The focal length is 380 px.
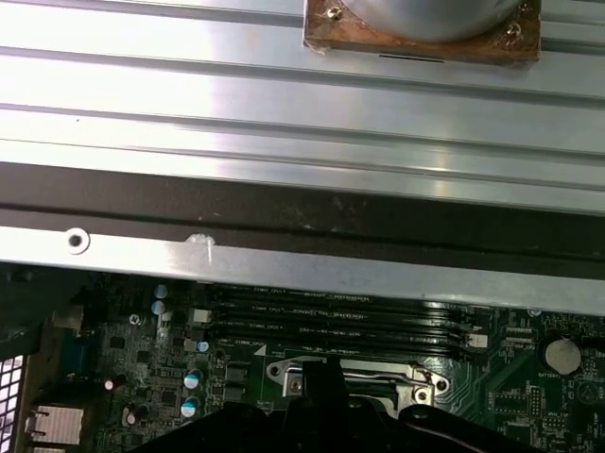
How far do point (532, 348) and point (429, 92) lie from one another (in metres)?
0.172

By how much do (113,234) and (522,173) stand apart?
0.862ft

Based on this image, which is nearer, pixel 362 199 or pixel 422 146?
pixel 362 199

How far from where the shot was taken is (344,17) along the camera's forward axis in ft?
0.807

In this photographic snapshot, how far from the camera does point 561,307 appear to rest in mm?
68

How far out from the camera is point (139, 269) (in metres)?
0.068

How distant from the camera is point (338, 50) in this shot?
0.252 meters

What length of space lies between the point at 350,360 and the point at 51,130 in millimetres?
243

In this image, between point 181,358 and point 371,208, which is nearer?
point 371,208

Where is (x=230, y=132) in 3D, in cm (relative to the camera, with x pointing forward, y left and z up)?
(25.1, 4.7, 6.5)

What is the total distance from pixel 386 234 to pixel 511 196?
0.224m

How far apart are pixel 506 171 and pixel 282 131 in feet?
0.503

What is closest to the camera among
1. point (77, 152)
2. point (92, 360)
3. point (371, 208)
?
point (371, 208)

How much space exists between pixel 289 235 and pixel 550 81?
10.74 inches

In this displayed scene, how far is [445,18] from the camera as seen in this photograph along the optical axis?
23.1cm

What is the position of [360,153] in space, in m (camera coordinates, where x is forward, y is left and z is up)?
(0.251, -0.040, 0.052)

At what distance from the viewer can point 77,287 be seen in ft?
0.546

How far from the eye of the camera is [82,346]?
0.673 feet

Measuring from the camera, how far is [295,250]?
68 millimetres

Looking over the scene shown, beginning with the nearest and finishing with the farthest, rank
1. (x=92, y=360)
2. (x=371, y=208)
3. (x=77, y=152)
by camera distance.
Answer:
(x=371, y=208), (x=92, y=360), (x=77, y=152)

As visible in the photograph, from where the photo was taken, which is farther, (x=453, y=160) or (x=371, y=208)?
(x=453, y=160)

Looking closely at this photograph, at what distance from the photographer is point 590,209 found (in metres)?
0.251

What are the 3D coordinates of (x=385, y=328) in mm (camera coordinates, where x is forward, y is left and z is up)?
(211, -48, -56)
